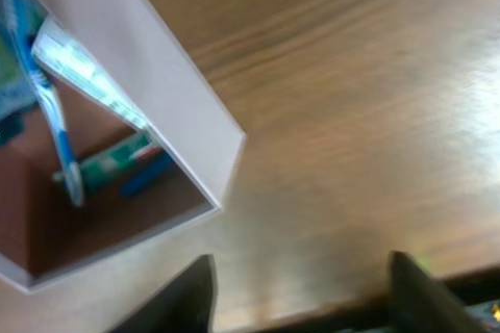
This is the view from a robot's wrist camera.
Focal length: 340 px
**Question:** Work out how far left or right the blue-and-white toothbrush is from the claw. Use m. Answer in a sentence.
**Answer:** The off-center distance of the blue-and-white toothbrush from the gripper centerline is 0.174 m to the left.

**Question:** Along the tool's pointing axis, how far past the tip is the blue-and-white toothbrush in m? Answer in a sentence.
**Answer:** To be level with the blue-and-white toothbrush, the gripper must still advance 0.152 m.

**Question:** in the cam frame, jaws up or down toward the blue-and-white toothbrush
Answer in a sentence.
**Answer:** To point right at the blue-and-white toothbrush, the image-frame shift for the gripper is up.

